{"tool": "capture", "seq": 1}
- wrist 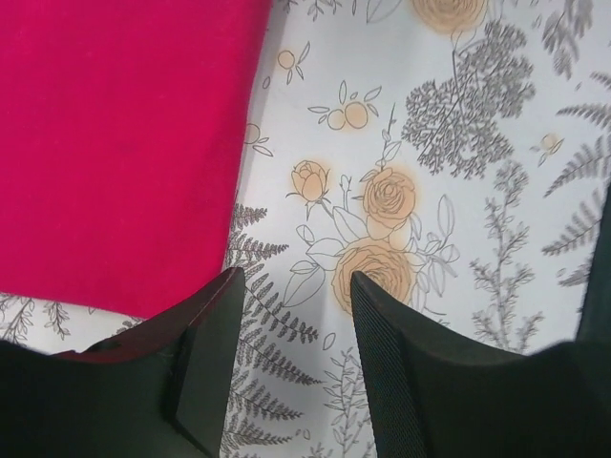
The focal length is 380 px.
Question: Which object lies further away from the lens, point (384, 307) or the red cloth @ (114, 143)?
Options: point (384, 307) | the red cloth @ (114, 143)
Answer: the red cloth @ (114, 143)

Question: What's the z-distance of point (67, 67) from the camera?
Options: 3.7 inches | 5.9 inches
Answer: 5.9 inches

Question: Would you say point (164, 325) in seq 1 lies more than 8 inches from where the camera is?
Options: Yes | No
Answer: No

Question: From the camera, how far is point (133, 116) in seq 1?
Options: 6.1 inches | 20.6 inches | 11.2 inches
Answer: 6.1 inches

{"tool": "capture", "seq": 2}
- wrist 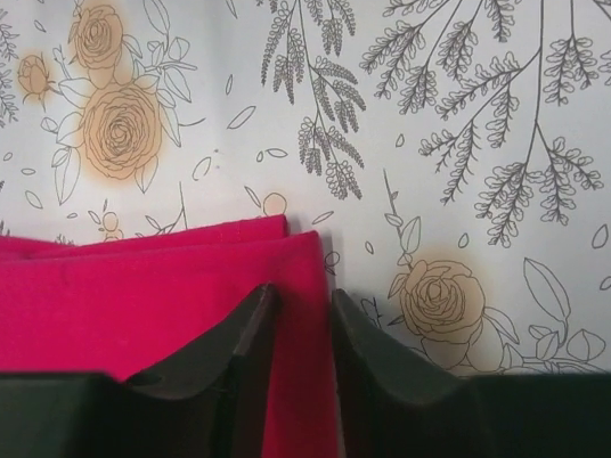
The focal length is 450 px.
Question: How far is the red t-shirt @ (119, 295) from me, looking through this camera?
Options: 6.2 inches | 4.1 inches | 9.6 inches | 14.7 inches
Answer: 6.2 inches

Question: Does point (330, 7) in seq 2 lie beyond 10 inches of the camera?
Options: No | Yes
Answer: No

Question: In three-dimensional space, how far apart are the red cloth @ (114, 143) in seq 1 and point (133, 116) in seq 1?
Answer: 0.5 inches

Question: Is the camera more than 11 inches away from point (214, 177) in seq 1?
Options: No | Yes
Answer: No

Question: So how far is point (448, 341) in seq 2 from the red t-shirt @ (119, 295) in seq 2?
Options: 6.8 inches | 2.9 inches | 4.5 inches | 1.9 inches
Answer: 4.5 inches

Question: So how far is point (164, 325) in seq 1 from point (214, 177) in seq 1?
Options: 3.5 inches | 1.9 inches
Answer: 3.5 inches

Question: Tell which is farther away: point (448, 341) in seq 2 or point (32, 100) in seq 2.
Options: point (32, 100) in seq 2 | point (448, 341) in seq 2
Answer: point (32, 100) in seq 2

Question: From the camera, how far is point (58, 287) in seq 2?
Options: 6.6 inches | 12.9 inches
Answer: 6.6 inches

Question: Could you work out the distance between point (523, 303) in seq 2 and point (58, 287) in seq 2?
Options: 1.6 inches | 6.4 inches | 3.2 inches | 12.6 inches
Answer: 6.4 inches

